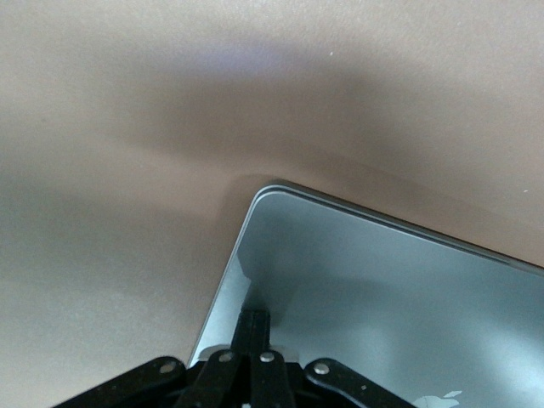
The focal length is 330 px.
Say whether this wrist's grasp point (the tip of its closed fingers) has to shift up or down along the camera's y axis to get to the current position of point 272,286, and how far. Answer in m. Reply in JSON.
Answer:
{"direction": "up", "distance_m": 0.025}

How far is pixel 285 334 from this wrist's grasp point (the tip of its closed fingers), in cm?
1.9

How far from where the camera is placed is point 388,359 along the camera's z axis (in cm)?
18.7

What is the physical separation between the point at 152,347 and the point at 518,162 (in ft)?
0.655

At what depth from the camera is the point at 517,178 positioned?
0.139 m

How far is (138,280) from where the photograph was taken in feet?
0.516

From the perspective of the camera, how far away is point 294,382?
110 millimetres

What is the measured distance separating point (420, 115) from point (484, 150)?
3.3cm

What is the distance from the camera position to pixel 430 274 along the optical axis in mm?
158

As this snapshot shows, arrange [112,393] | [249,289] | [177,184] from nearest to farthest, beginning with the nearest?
1. [112,393]
2. [177,184]
3. [249,289]

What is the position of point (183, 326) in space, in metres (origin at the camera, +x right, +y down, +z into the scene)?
(-0.049, 0.063, 0.174)

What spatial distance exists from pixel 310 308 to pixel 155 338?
8.6cm

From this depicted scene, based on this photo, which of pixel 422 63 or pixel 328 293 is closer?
pixel 422 63

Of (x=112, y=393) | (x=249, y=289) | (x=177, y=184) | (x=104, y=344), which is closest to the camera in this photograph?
(x=112, y=393)

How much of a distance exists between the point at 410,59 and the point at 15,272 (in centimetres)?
19.1

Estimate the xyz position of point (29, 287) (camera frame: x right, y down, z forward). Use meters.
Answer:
(-0.118, 0.038, 0.157)

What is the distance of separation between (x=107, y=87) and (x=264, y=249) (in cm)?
8.7

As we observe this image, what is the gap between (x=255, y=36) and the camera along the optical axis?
108mm

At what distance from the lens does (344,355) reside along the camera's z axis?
0.603 ft

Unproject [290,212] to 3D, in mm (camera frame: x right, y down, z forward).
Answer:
(7, 2, 138)

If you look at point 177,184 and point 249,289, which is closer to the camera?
point 177,184

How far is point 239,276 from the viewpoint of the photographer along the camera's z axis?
0.504ft

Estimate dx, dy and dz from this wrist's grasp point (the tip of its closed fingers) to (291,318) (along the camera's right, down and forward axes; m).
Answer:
(0.019, -0.006, 0.004)

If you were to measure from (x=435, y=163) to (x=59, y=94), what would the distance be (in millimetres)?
144

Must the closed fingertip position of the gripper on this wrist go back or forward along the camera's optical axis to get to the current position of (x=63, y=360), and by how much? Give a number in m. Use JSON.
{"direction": "forward", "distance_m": 0.020}

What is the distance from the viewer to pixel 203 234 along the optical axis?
146 mm

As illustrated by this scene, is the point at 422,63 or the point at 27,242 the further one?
the point at 27,242
